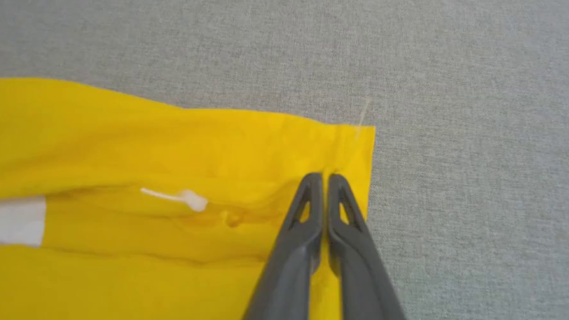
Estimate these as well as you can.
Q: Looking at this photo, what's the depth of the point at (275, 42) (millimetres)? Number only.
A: 190
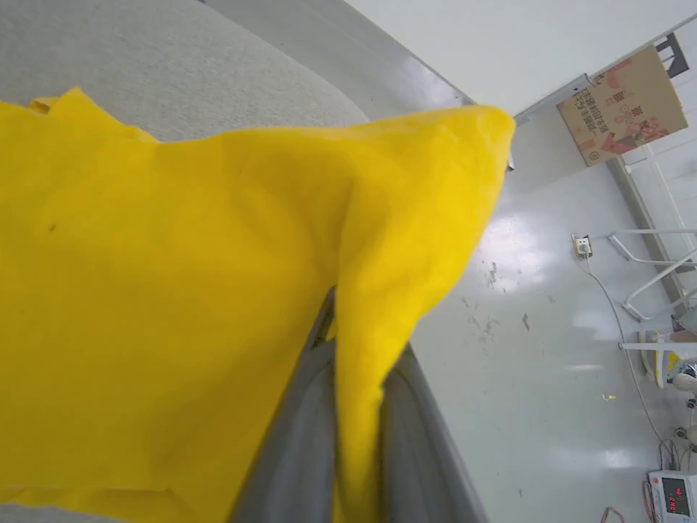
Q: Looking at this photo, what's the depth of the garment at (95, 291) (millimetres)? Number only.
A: 134
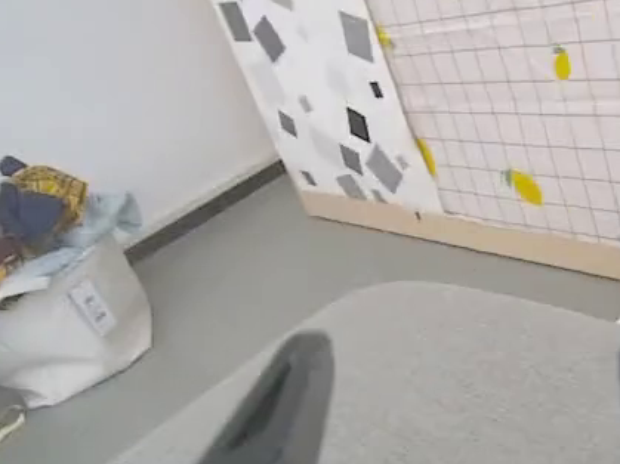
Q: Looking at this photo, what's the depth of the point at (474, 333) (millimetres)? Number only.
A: 488
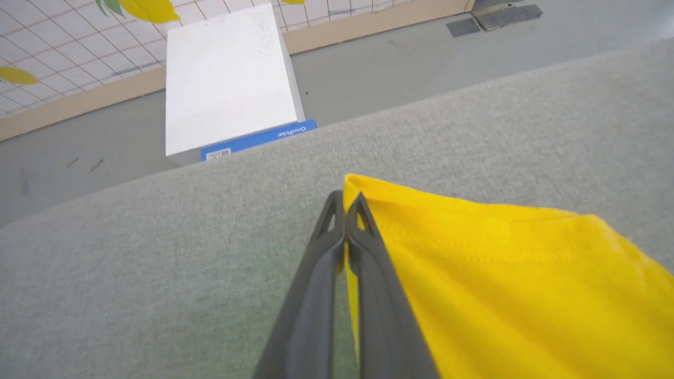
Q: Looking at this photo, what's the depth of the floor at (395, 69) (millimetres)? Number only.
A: 612
